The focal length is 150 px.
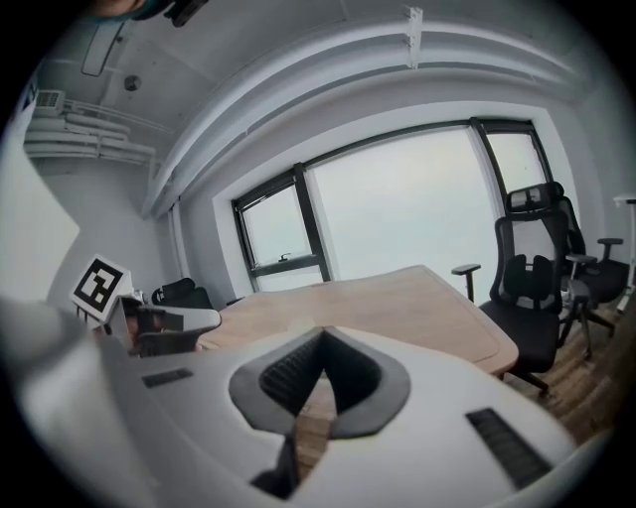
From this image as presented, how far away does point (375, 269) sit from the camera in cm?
126.4

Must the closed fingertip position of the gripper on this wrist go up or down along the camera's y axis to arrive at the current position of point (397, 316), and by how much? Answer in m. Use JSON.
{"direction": "down", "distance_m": 0.150}

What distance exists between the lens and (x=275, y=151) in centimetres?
103.4

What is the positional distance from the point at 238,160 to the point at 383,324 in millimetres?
1640

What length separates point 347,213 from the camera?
4.202 feet

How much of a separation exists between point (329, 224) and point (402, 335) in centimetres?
112.7

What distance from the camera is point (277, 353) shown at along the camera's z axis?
68 mm

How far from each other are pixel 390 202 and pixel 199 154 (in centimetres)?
165.1

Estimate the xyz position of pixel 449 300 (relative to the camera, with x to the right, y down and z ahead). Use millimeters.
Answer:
(423, 157, 393)

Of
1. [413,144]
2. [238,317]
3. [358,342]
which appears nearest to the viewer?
[358,342]

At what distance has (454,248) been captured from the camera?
39.68 inches

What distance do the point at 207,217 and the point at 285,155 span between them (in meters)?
1.108

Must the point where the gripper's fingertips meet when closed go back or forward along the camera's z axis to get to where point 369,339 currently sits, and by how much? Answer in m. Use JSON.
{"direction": "back", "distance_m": 0.025}

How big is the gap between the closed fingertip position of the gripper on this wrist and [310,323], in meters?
0.432

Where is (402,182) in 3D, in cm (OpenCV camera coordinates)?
(67.3, -58.4, 108.4)

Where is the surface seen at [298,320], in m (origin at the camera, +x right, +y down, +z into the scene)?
(-0.086, 0.259, 0.532)

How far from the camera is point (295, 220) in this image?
144.9cm

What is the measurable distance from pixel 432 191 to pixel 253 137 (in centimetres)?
155.5

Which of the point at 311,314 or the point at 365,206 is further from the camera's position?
the point at 365,206

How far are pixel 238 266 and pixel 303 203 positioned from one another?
970 millimetres

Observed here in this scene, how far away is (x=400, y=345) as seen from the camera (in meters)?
0.071

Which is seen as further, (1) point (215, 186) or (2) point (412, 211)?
(1) point (215, 186)

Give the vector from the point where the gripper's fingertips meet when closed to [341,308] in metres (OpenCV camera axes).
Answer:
(0.091, 0.180, 0.497)

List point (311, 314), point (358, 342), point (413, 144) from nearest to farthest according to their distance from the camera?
point (358, 342) < point (311, 314) < point (413, 144)

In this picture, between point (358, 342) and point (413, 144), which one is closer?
point (358, 342)

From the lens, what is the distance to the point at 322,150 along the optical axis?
114.4 cm

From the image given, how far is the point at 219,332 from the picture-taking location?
0.588 m
